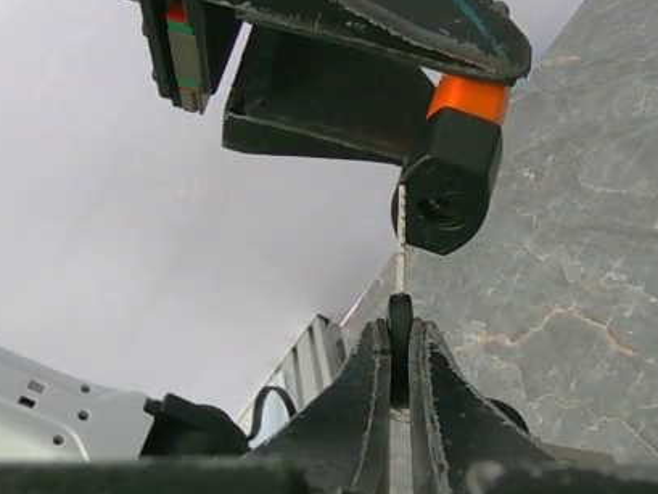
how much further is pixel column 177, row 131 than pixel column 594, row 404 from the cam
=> approx. 35.3 centimetres
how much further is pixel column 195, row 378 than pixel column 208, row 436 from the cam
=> approx. 33.4 centimetres
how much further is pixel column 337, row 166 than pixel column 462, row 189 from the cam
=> approx. 52.9 centimetres
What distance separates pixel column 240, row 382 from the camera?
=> approx. 79.9 centimetres
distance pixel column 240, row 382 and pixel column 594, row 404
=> approx. 52.8 centimetres
